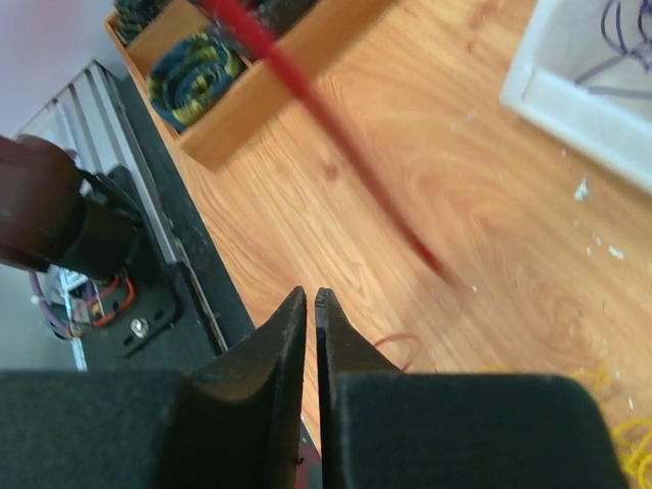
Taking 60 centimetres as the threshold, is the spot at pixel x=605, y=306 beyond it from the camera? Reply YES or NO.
NO
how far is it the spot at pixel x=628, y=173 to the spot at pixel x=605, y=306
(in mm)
71 millimetres
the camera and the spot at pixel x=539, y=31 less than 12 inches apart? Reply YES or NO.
YES
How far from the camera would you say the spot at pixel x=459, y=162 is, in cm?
30.0 centimetres
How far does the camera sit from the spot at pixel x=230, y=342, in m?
0.351 metres
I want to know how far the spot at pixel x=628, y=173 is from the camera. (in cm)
22.4 centimetres
